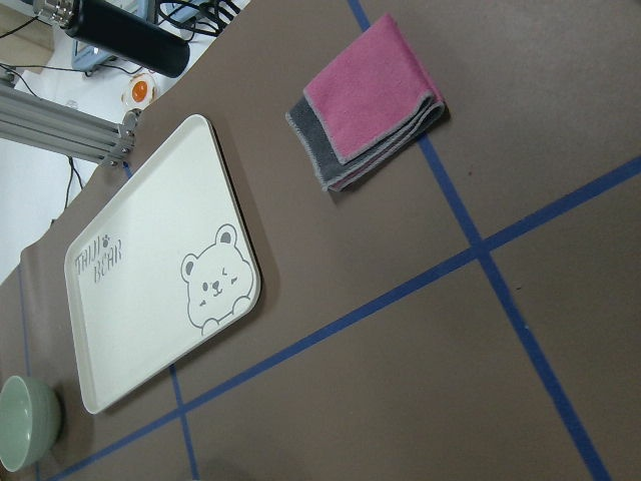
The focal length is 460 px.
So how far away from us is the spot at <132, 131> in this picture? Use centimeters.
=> 67.4 cm
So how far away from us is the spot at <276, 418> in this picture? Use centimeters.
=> 44.7 cm
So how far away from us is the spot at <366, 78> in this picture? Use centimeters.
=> 41.1 cm
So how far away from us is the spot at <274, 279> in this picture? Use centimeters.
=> 47.2 cm
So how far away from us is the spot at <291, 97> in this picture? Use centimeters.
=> 49.2 cm
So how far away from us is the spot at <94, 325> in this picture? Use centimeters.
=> 69.7 cm
